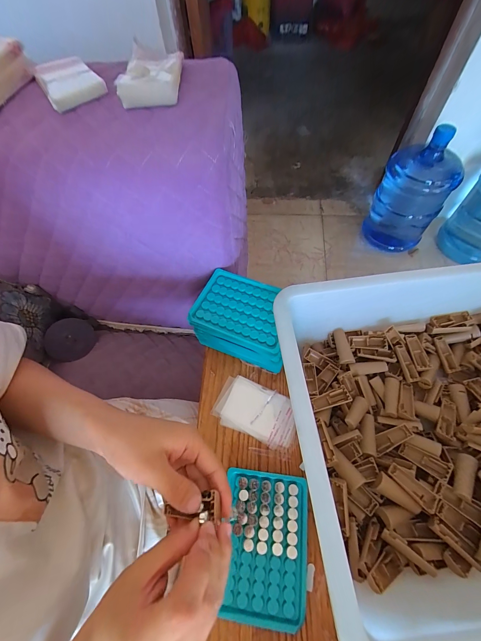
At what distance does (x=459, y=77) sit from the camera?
29.20 inches

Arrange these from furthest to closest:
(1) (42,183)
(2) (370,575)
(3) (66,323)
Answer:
1. (3) (66,323)
2. (1) (42,183)
3. (2) (370,575)

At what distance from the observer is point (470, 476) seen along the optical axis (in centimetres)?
29.1

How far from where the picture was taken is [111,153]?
309mm

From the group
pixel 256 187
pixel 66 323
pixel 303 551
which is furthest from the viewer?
pixel 256 187

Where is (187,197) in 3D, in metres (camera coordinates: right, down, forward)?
(-0.064, -0.147, 0.330)

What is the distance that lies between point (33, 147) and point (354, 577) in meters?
0.573

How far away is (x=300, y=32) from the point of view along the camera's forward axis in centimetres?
163.9

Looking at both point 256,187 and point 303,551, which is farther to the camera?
point 256,187

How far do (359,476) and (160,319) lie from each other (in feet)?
1.347

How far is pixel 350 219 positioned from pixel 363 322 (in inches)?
39.13

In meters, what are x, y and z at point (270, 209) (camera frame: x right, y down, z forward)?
(0.140, -0.526, 1.310)

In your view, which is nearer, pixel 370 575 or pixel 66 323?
pixel 370 575

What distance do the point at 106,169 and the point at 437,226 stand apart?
128.4 cm

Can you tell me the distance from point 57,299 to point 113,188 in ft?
0.952

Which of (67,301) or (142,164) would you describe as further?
(67,301)

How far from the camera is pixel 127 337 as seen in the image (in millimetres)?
562

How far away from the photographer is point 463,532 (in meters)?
0.275

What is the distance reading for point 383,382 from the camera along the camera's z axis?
0.364 meters

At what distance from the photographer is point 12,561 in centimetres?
20.9

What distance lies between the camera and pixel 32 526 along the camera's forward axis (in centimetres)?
23.7

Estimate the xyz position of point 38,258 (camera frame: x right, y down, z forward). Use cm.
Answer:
(-31.8, -9.7, 43.4)

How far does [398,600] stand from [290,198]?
1358 millimetres
